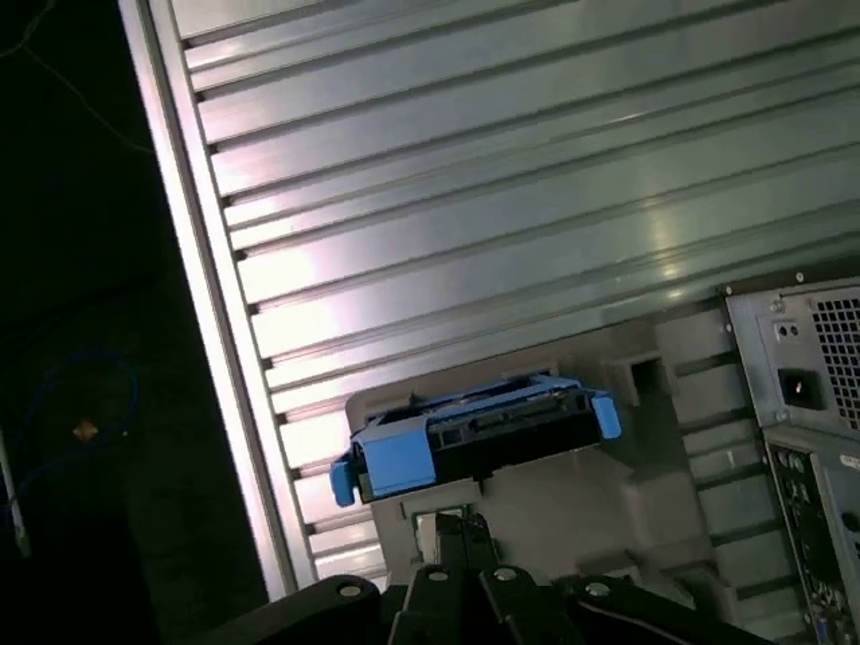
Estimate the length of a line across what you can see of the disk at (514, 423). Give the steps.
Real size ≈ 11.3 cm
Edge pixels: (331, 469), (614, 399)
Size in the image = sqrt((614 - 331)^2 + (469 - 399)^2) = 292 px
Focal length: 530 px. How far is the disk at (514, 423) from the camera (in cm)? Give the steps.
Depth = focal length * real size / size in the image = 530 * 11.3 / 292 = 20.5 cm
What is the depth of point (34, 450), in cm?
120.9
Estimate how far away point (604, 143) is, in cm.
37.5
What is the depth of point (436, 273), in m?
0.374
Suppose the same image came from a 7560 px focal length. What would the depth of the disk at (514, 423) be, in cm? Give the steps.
Depth = focal length * real size / size in the image = 7560 * 11.3 / 292 = 292.6 cm
